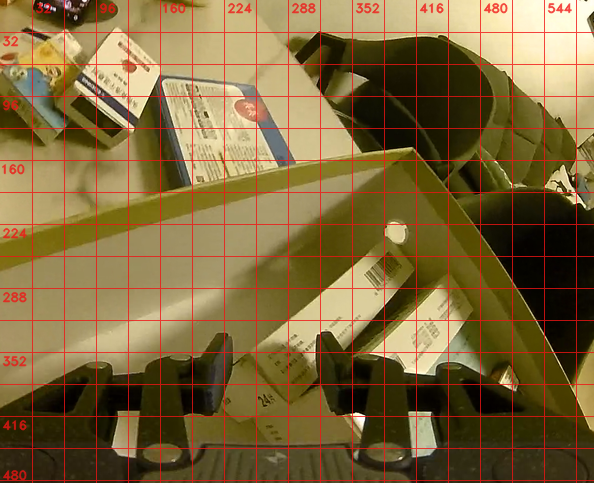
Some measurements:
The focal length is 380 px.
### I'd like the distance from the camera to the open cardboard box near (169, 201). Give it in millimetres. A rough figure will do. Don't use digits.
one hundred thirteen millimetres

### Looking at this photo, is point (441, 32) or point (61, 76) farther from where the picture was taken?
point (441, 32)

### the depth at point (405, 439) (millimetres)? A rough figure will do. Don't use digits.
sixty millimetres

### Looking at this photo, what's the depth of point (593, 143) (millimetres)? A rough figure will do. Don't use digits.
two thousand nine hundred fifty-four millimetres

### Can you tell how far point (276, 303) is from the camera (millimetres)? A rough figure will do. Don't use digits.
two hundred fifty-nine millimetres

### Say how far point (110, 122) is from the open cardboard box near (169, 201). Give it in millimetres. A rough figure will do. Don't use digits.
one hundred sixty-nine millimetres

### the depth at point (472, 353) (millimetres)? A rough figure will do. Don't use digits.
two hundred seven millimetres

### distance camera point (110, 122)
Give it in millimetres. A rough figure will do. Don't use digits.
two hundred thirty-six millimetres

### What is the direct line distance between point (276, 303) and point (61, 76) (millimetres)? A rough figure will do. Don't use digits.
two hundred thirty-eight millimetres

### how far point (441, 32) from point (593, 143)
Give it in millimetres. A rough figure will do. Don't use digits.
three thousand one hundred sixty-seven millimetres

